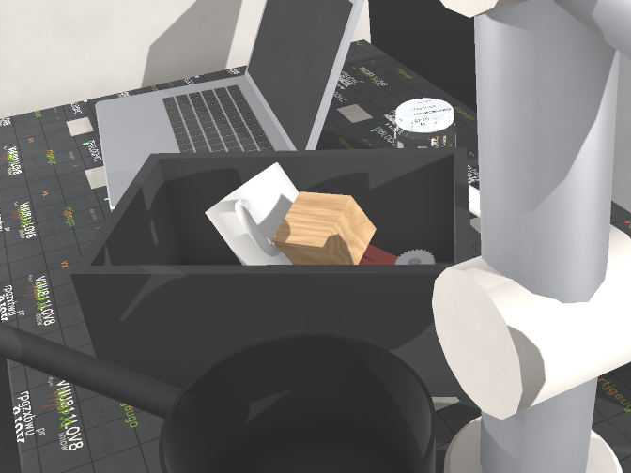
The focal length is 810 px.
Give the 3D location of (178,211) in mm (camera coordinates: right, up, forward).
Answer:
(-134, 24, 802)

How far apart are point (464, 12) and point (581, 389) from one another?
22.5cm

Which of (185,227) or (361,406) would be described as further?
(185,227)

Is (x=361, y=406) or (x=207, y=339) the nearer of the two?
(x=361, y=406)

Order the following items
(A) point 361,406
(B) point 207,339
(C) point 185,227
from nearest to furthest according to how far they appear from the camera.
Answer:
(A) point 361,406
(B) point 207,339
(C) point 185,227

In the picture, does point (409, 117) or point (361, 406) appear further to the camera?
point (409, 117)

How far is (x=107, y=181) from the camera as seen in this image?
0.98 meters

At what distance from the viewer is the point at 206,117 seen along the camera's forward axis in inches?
43.85

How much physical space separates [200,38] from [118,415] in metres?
0.76

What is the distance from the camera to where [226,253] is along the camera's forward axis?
823 millimetres

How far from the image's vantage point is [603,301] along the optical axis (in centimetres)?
42.1

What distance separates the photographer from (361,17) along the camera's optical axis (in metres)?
1.35

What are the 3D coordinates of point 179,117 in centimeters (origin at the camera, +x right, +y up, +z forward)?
(-18.6, 16.3, 112.2)

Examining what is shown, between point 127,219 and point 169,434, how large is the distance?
242 millimetres

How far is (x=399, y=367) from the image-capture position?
21.15 inches

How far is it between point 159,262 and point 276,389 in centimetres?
23.5

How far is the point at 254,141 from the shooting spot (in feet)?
3.41

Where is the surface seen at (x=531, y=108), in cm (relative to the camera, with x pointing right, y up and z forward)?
(10.0, 5.9, 36.8)

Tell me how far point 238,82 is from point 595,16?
0.94m

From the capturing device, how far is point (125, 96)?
1.24m

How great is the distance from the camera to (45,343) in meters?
0.56

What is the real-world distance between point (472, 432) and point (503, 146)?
0.25 metres

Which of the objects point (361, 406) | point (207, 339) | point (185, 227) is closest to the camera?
point (361, 406)
